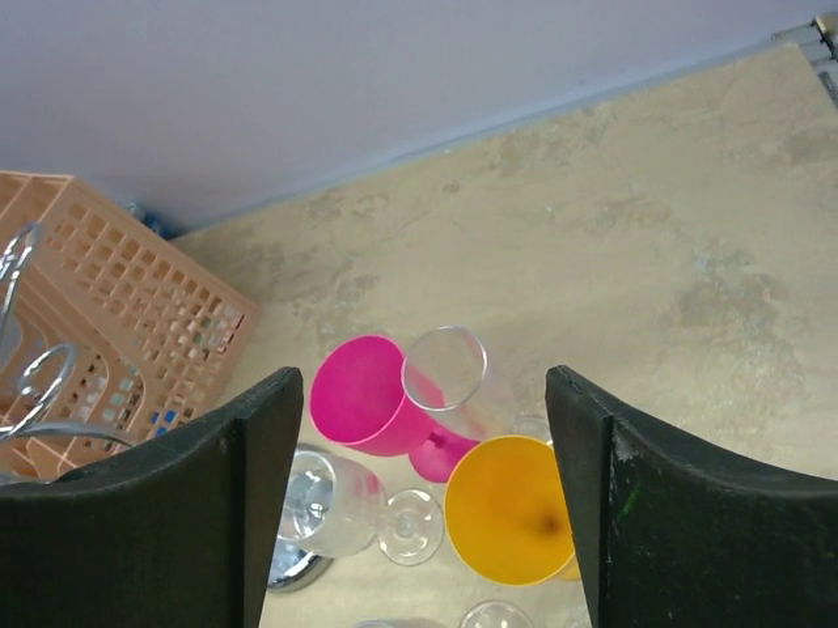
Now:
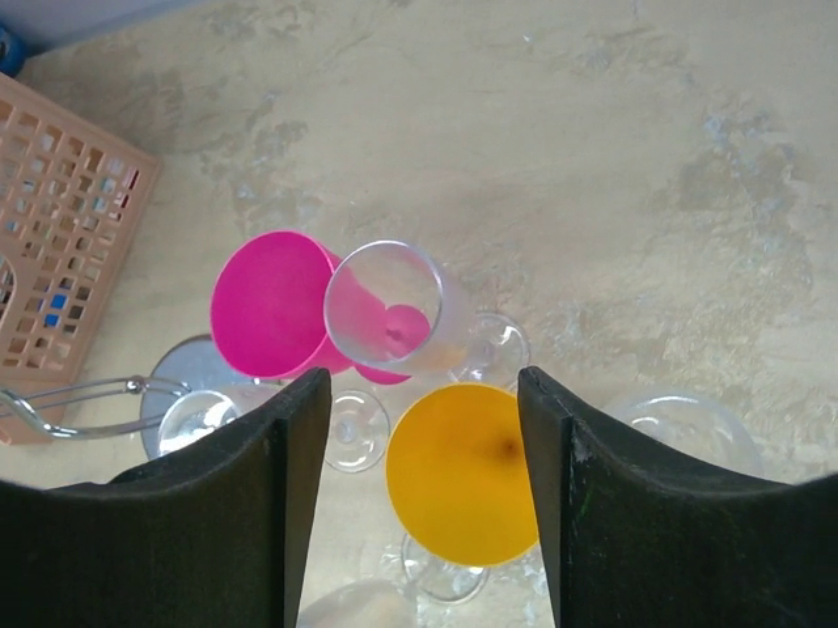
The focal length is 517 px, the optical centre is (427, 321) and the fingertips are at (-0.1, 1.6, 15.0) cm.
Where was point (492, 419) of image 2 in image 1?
[536, 492]
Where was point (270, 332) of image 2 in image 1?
[350, 421]
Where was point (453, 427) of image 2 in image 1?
[500, 490]
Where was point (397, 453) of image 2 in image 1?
[453, 505]
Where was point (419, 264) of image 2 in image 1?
[470, 342]
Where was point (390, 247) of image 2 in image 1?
[449, 332]
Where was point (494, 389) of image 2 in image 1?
[536, 441]
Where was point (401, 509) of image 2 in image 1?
[459, 546]
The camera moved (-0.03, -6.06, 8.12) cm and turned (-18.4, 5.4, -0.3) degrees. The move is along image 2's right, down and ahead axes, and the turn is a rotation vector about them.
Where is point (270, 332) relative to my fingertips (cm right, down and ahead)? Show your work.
Same point in image 1: (350, 421)
Lens distortion: small
With the camera's turn undone = (350, 421) rotated by (18.4, -5.4, 0.3) degrees = (300, 253)
Parallax in y = 253 - 332 = -79 px
Pixels from centre = 253 - 321 = -68 px
Depth = (focal length * move down - pixels from centre * move ahead) / parallax = (517 * (-6.06) - (-68) * 8.12) / (-79) = (-3133.02 - (-552.16)) / (-79) = -2580.86 / (-79) = 32.7 cm
Right of the camera = (x - centre x) * depth / focal length = (270 - 427) * 32.7 / 517 = -9.9 cm
Down from the camera = (y - centre y) * depth / focal length = (332 - 321) * 32.7 / 517 = 0.7 cm
From the fingertips = (right, down, depth) - fingertips = (-9.9, 0.7, 32.7) - (-0.1, 1.6, 15.0) = (-9.8, -0.9, 17.7) cm
Between the fingers? no
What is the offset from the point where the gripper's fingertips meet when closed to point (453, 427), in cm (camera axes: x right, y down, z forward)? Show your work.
Same point in image 1: (500, 490)
Lens distortion: small
With the camera's turn undone = (500, 490) rotated by (18.4, -5.4, 0.3) degrees = (448, 318)
Parallax in y = 318 - 427 = -109 px
Pixels from centre = 318 - 321 = -3 px
Depth = (focal length * move down - pixels from centre * move ahead) / parallax = (517 * (-6.06) - (-3) * 8.12) / (-109) = (-3133.02 - (-24.36)) / (-109) = -3108.66 / (-109) = 28.5 cm
Right of the camera = (x - centre x) * depth / focal length = (453 - 427) * 28.5 / 517 = 1.4 cm
Down from the camera = (y - centre y) * depth / focal length = (427 - 321) * 28.5 / 517 = 5.8 cm
From the fingertips = (right, down, depth) - fingertips = (1.4, 5.8, 28.5) - (-0.1, 1.6, 15.0) = (1.5, 4.2, 13.5) cm
Between the fingers? no
